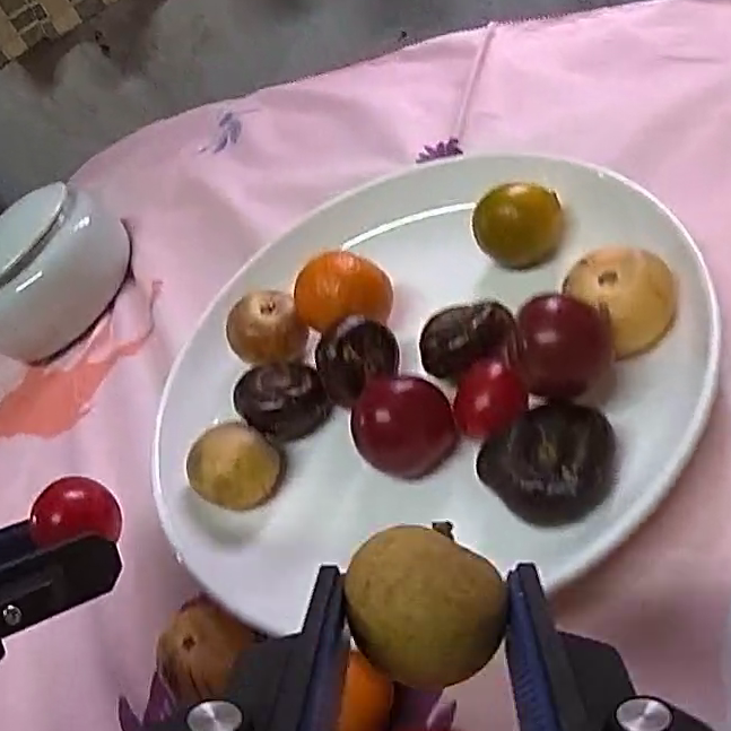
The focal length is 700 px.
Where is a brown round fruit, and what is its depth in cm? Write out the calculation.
Position in the image: (632, 283)
Endpoints: (593, 251), (663, 336)
Size in the image = √((663 - 593)² + (336 - 251)²) = 110 px
True size ≈ 4.4 cm
Depth = focal length × true size / size in the image = 700 × 4.4 / 110 = 28.0 cm
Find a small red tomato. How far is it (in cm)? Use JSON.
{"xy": [74, 507], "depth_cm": 18.1}
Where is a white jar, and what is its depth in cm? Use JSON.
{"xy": [48, 267], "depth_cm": 41.4}
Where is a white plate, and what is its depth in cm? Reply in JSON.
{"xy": [406, 222], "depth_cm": 35.9}
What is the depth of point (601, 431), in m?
0.23
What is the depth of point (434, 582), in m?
0.11
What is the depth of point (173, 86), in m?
1.04
